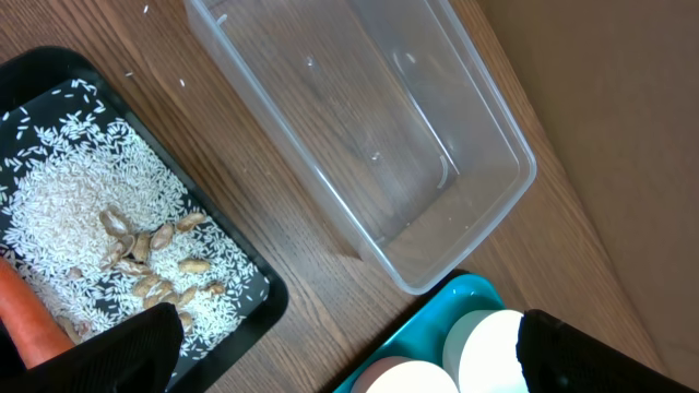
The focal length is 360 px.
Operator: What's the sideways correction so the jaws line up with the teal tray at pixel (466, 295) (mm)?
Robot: 139 mm right
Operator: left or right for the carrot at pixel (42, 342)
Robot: left
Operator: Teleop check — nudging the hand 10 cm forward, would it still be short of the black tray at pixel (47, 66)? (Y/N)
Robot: Y
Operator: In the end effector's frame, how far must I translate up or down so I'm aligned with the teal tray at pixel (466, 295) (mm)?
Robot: 219 mm down
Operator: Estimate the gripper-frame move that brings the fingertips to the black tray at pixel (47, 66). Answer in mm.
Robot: 223 mm left, 45 mm up, 204 mm forward
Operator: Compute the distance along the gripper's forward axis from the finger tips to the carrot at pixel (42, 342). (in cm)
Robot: 10.8 cm
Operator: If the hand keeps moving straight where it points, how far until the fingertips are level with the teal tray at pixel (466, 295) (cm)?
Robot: 25.8 cm
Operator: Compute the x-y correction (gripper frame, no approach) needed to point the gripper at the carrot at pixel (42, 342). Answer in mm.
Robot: 220 mm left, 131 mm down
